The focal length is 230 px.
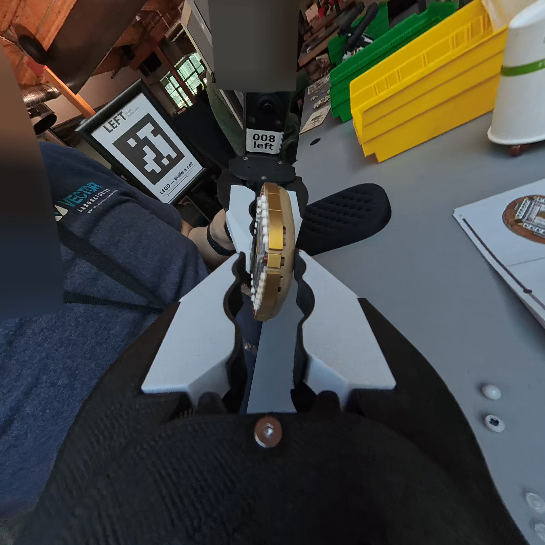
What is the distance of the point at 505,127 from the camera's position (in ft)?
0.90

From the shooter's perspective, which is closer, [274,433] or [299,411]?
[274,433]

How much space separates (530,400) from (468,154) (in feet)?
1.06

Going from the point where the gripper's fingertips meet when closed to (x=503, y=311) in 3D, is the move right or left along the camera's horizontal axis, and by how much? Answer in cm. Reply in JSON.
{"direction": "right", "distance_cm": 19.8}

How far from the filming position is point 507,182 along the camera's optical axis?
0.27 meters

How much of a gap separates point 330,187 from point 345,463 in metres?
0.49

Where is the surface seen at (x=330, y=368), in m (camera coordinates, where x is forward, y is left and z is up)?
(0.067, -0.017, -0.028)

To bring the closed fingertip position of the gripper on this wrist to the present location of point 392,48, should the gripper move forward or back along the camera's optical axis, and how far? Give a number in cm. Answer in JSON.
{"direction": "forward", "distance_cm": 37.9}

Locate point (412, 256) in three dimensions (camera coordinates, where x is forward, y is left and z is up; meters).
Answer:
(0.273, -0.167, 0.019)

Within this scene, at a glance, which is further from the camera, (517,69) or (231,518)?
(517,69)

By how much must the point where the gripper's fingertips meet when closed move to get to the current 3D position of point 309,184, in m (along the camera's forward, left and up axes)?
(0.380, -0.088, 0.192)

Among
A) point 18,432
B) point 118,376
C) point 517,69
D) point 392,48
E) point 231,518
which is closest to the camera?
point 231,518

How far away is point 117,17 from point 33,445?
608.4 centimetres

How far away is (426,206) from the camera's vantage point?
30.9cm

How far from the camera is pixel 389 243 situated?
304mm

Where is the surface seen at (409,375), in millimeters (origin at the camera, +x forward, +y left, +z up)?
(66, -39, -29)

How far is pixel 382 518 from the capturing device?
39 mm

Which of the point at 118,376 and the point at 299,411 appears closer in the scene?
the point at 118,376

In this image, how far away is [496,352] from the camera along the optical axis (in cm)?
18.1

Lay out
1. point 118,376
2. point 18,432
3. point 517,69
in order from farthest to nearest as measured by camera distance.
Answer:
point 517,69 → point 18,432 → point 118,376

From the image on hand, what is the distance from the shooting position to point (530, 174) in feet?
0.84

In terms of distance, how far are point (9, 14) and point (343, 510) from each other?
7.01m

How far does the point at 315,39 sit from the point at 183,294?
204.0 centimetres

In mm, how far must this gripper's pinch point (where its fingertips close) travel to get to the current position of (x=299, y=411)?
174

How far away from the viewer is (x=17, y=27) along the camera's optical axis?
3884mm

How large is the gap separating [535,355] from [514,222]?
14.0cm

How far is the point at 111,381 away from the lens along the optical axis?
6.4 cm
